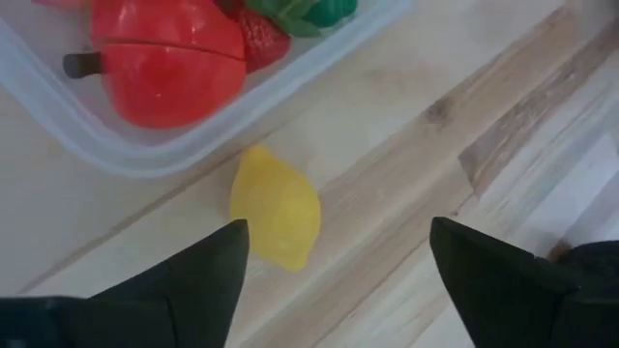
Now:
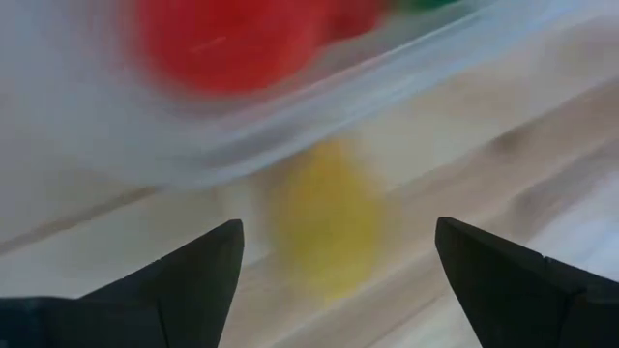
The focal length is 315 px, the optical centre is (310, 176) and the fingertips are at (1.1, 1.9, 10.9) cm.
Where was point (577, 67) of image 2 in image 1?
[488, 33]
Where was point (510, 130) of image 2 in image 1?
[440, 98]
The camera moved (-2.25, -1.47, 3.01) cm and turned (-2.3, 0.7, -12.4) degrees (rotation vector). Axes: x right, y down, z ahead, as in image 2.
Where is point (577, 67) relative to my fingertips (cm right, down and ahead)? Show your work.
Match in image 1: (488, 33)
Lens distortion: small
With the camera's turn undone = (488, 33) rotated by (2.3, -0.7, 12.4) degrees = (514, 61)
Disparity in x = 514 - 577 = -63 px
Pixels from centre = 514 - 310 = 204 px
Depth = (focal length * move right - pixels from centre * move ahead) / disparity = (315 * (-2.25) - 204 * 3.01) / (-63) = (-708.75 - 614.04) / (-63) = -1322.79 / (-63) = 21.0 cm
Right of the camera: about 18.1 cm
Down from the camera: about -7.4 cm
From the fingertips = (right, down, depth) - fingertips = (18.1, -7.4, 21.0) - (1.1, 1.9, 10.9) = (17.0, -9.3, 10.1) cm
Between the fingers? no
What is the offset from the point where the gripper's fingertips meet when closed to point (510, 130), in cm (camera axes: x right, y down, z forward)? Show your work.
Match in image 1: (440, 98)
Lens distortion: small
With the camera's turn undone = (440, 98) rotated by (2.3, -0.7, 12.4) degrees = (452, 115)
Disparity in x = 452 - 510 = -58 px
Pixels from centre = 452 - 310 = 142 px
Depth = (focal length * move right - pixels from centre * move ahead) / disparity = (315 * (-2.25) - 142 * 3.01) / (-58) = (-708.75 - 427.42) / (-58) = -1136.17 / (-58) = 19.6 cm
Right of the camera = (x - centre x) * depth / focal length = (510 - 310) * 19.6 / 315 = 12.4 cm
Down from the camera = (y - centre y) * depth / focal length = (130 - 176) * 19.6 / 315 = -2.9 cm
From the fingertips = (right, down, depth) - fingertips = (12.4, -2.9, 19.6) - (1.1, 1.9, 10.9) = (11.3, -4.8, 8.7) cm
Between the fingers? no
